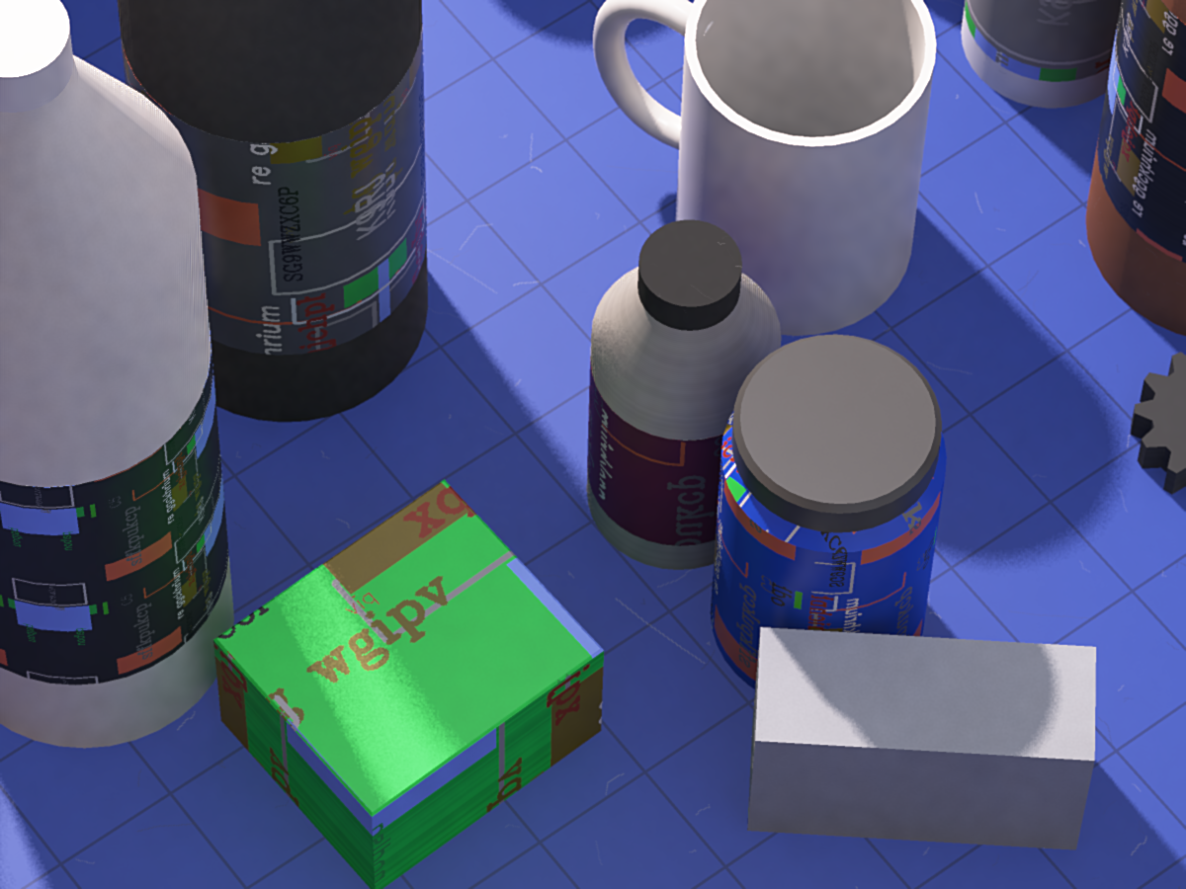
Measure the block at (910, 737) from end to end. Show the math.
Real size ≈ 9.9 cm
Endpoints: (752, 728), (1094, 749)
Size in the image = √((1094 − 752)² + (749 − 728)²) = 343 px
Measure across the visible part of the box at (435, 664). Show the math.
Real size ≈ 10.1 cm
Endpoints: (274, 781), (543, 586)
Size in the image = √((543 − 274)² + (781 − 586)²) = 332 px
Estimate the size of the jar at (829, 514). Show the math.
Real size ≈ 8.9 cm
Endpoints: (821, 630), (842, 335)
Size in the image = √((842 − 821)² + (630 − 335)²) = 296 px
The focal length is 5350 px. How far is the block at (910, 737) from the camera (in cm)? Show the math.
Distance from the camera = focal length × real size ÷ size in the image = 5350 × 9.9 ÷ 343 = 154.4 cm
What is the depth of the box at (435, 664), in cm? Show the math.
Distance from the camera = focal length × real size ÷ size in the image = 5350 × 10.1 ÷ 332 = 162.8 cm
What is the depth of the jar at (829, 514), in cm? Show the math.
Distance from the camera = focal length × real size ÷ size in the image = 5350 × 8.9 ÷ 296 = 160.9 cm
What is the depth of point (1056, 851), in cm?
159.7
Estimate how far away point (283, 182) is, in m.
1.554
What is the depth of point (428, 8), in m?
1.751
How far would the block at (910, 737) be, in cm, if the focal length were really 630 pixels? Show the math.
Distance from the camera = focal length × real size ÷ size in the image = 630 × 9.9 ÷ 343 = 18.2 cm
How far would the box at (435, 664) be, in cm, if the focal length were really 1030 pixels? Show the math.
Distance from the camera = focal length × real size ÷ size in the image = 1030 × 10.1 ÷ 332 = 31.3 cm
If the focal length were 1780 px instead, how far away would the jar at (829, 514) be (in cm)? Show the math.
Distance from the camera = focal length × real size ÷ size in the image = 1780 × 8.9 ÷ 296 = 53.5 cm
